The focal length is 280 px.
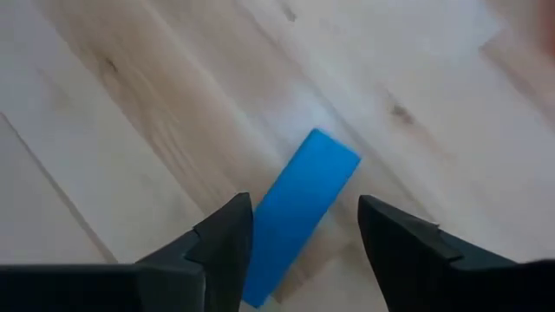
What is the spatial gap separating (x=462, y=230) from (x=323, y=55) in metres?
0.106

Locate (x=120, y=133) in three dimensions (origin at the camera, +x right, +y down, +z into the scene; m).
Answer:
(-0.078, -0.012, 0.135)

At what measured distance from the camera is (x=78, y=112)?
5.38 inches

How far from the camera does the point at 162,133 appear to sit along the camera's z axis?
135 millimetres

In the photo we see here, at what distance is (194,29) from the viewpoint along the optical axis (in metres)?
0.141

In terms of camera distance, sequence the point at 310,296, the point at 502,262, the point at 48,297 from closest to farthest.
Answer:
the point at 48,297, the point at 502,262, the point at 310,296

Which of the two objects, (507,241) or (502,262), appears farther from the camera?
(507,241)

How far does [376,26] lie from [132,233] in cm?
15.5

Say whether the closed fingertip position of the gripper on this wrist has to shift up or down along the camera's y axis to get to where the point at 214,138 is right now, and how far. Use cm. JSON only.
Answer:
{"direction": "up", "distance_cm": 2.8}

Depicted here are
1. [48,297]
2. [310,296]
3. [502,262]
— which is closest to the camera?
[48,297]

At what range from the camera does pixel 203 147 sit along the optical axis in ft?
0.442

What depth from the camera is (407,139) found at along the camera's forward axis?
13.5 cm

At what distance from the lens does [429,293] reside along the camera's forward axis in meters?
0.063

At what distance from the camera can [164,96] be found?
0.137 meters

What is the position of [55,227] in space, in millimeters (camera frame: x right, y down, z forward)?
(-106, 33, 131)

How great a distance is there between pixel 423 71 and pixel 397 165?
4.9cm

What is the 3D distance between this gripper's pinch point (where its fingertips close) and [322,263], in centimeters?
3.7

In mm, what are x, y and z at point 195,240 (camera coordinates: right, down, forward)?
(-21, 21, 70)

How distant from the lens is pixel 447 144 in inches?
5.29

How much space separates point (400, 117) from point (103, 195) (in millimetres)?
146

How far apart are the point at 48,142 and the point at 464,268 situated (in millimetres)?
171

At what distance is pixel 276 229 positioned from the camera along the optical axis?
0.116m

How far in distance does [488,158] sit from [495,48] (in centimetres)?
5.6

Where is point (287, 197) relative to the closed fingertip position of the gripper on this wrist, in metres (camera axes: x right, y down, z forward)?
(-0.008, -0.002, 0.008)

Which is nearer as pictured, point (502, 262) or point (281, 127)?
point (502, 262)

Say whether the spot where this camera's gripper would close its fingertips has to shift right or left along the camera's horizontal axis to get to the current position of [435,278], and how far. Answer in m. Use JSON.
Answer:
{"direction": "right", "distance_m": 0.023}
